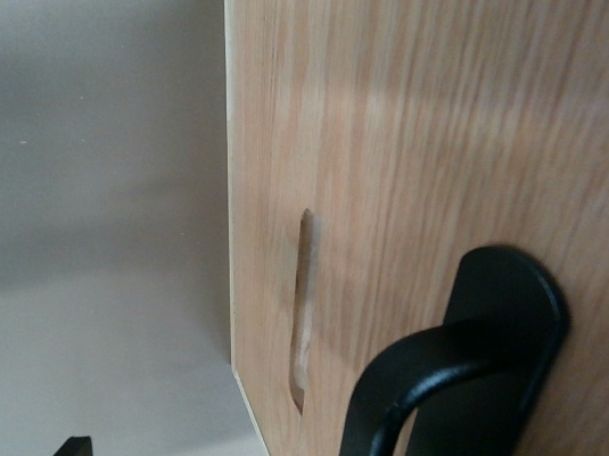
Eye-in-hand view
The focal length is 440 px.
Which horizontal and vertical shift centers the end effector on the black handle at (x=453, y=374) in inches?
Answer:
2.2 right, then 1.6 up
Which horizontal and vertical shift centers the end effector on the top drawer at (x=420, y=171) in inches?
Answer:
2.4 right, then 3.5 up
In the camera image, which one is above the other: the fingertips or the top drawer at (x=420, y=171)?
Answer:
the top drawer at (x=420, y=171)
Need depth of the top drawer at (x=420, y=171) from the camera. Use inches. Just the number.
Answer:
5.0
